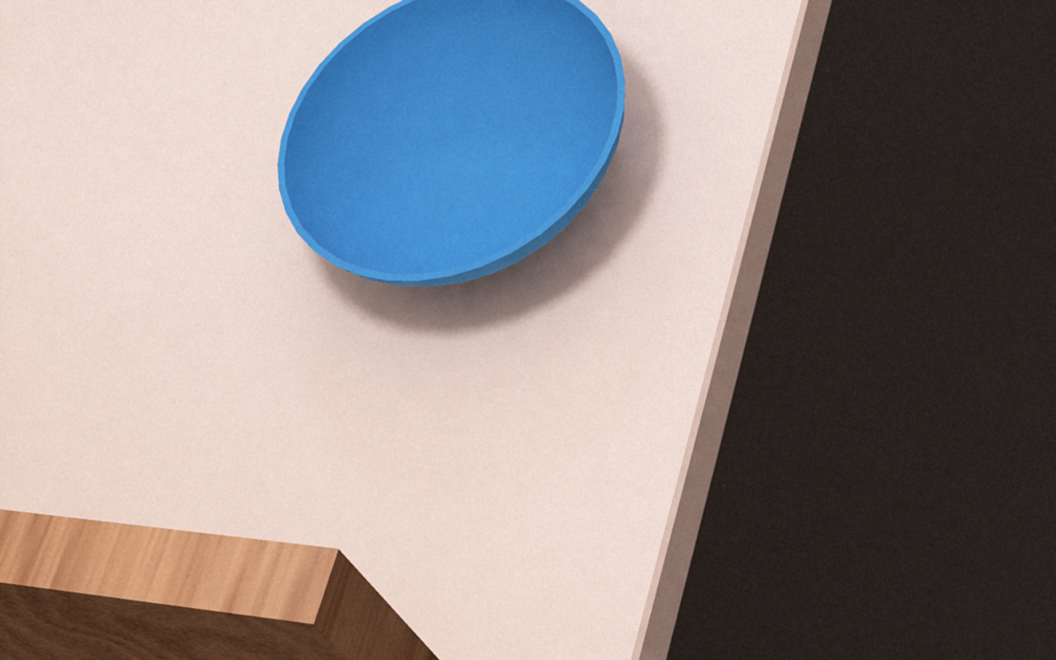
How much more distant from the viewpoint is the point at (1002, 610) than the point at (256, 298), in m? about 0.48m
Camera-to-point at (547, 28) range, in m? about 0.89m
How far is the point at (302, 134) from me, looking through this camera, in m? about 0.89m
From this vantage point, how far off is the bowl @ (451, 137), in m? about 0.90m
How much distance lies between the bowl @ (451, 137) and the point at (1002, 610), point to point, in m? about 0.63m
Tell me the distance between the camera and the point at (374, 248). (in m) about 0.88m
Need depth of the point at (428, 311) from the camera. (in m) about 0.87m
